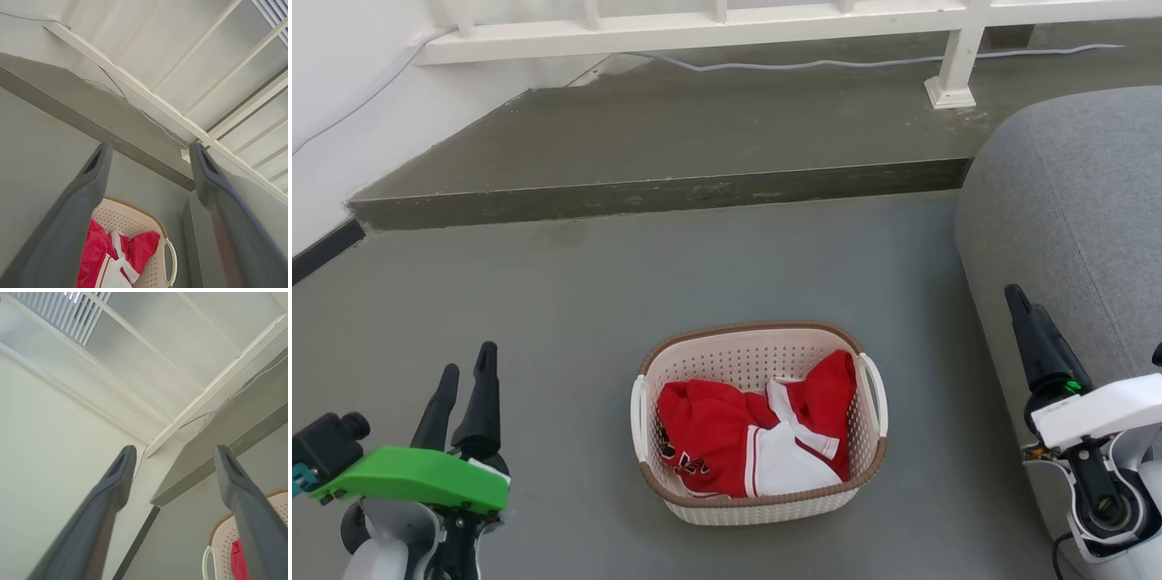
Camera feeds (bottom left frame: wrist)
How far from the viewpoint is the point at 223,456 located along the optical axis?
97mm

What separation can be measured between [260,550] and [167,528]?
95.1cm

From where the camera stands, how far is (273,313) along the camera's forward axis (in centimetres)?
74.4

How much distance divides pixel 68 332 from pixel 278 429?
0.913 metres

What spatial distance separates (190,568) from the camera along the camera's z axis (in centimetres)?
66.7

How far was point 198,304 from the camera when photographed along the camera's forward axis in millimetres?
793

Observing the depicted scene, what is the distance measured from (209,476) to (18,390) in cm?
91.4

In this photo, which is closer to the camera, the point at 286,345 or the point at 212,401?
the point at 286,345

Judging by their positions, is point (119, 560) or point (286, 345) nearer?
point (286, 345)

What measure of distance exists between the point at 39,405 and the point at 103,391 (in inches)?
11.03

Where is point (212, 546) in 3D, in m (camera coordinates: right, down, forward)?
(0.173, 0.283, 0.477)

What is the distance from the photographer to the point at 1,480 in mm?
883

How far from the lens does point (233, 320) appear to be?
2.624ft

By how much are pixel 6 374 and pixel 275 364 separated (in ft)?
3.764

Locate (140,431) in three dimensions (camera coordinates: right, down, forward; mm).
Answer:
(-17, -20, 1019)

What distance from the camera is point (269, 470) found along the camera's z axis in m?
0.594

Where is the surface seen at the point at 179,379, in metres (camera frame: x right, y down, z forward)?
(0.186, -0.295, 1.008)

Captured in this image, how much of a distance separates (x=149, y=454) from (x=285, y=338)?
0.816m

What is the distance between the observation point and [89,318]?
817 millimetres

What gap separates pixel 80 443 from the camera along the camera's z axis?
96.5cm
